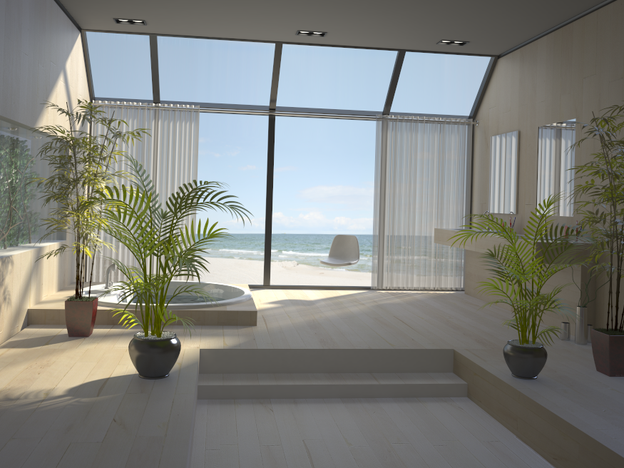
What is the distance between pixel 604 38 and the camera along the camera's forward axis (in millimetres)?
5129

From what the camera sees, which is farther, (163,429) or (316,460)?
(316,460)

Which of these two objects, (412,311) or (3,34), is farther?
(412,311)

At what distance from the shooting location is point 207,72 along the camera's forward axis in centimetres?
1717

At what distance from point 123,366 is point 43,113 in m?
2.47

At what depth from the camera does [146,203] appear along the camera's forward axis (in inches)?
139

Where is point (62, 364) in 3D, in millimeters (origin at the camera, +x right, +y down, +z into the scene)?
(-1532, 797, 3901)

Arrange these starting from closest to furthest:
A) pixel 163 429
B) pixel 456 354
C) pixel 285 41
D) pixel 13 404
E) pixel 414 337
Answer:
1. pixel 163 429
2. pixel 13 404
3. pixel 456 354
4. pixel 414 337
5. pixel 285 41

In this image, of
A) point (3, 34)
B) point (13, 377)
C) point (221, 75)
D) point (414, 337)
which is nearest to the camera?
point (13, 377)

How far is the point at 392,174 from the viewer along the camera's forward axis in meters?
7.56

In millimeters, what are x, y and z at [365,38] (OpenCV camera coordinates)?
(558, -2031, 6475)

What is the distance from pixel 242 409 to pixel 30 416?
53.9 inches

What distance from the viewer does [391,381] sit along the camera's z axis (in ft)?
14.5

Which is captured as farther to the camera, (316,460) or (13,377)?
(13,377)

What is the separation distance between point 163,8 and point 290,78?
12.2m

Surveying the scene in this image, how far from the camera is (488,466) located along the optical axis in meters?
3.29

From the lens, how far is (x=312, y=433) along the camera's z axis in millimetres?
3645

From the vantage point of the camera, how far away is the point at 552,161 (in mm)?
5937

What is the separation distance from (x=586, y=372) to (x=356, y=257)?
3.33 meters

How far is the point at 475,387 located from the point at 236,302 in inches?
87.1

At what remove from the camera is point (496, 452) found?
347cm

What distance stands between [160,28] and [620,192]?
4.57 metres

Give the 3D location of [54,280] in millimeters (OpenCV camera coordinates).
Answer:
(-2369, 422, 5798)
